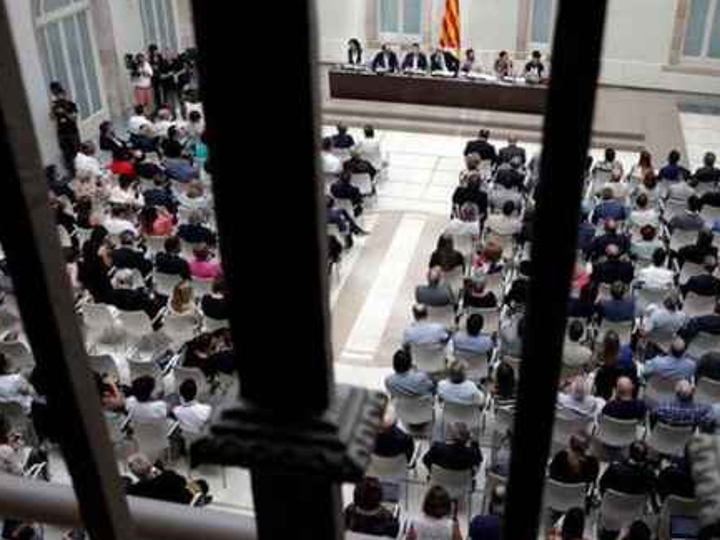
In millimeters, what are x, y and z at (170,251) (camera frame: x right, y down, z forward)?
(-2112, -205, 9648)

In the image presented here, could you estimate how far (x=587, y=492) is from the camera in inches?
264

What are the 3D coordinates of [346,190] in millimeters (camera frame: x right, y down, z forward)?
(-182, -1122, 11947)

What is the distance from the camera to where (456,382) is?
24.2 feet

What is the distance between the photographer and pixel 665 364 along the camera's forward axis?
736 cm

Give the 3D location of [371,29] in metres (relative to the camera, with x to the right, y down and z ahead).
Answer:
(0.28, -5.69, 19.99)

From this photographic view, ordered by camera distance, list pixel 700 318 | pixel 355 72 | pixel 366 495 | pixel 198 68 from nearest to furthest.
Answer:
pixel 198 68
pixel 366 495
pixel 700 318
pixel 355 72

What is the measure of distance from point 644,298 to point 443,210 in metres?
4.48

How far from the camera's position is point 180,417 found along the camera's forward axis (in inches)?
276

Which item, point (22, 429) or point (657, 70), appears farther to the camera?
point (657, 70)

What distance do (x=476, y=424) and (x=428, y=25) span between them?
1392cm

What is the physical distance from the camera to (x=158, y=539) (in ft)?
5.42

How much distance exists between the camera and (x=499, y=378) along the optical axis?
737 cm

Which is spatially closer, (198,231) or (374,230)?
(198,231)

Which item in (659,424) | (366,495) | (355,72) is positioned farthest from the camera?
(355,72)

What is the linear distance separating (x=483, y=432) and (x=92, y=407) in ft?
22.6

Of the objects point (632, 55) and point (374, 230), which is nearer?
point (374, 230)

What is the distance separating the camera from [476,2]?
19.3 metres

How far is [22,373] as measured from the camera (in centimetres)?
822

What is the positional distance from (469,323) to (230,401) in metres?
6.82

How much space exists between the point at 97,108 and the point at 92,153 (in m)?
3.95

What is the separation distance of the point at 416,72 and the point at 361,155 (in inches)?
182

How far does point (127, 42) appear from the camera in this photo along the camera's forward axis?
16.8m
